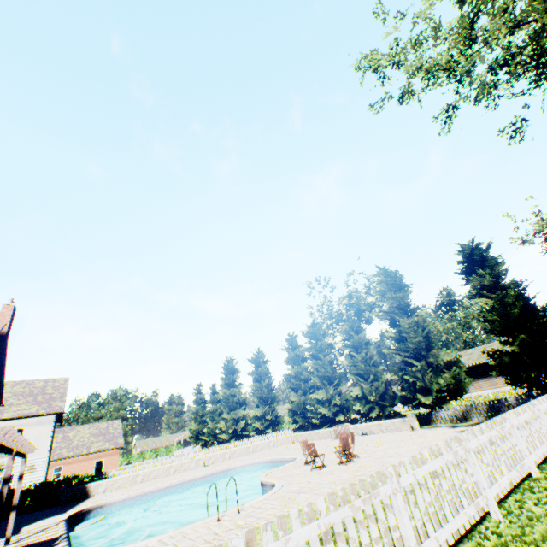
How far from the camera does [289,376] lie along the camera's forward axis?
109 feet

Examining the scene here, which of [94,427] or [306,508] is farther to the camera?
[94,427]

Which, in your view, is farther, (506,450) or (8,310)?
(8,310)

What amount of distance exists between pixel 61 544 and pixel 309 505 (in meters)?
11.2

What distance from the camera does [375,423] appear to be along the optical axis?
21.8 metres

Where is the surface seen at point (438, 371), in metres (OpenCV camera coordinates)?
(13.28, 7.90, 22.08)

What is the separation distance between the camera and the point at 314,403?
2842 centimetres

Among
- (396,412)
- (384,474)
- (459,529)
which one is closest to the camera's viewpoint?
(384,474)

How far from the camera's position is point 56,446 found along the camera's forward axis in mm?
41125

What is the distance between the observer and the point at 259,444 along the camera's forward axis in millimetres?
27656

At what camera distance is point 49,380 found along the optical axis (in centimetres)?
3134

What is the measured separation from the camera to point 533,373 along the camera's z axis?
1645 centimetres

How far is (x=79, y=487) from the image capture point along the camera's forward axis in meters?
19.4

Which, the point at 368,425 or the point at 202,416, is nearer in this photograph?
the point at 368,425

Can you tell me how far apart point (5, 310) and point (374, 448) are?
80.0 ft

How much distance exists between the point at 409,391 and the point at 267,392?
1982 cm

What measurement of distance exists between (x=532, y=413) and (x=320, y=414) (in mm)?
21853

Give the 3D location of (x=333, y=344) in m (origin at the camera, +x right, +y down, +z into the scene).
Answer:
(9.20, 10.89, 41.75)

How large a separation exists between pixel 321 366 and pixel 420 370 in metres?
10.5

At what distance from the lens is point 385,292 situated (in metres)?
25.4

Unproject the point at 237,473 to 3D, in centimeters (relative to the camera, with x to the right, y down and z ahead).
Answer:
(-275, 1519, 2073)

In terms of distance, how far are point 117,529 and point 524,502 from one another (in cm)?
1927

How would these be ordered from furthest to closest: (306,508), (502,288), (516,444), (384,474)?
(502,288)
(516,444)
(384,474)
(306,508)
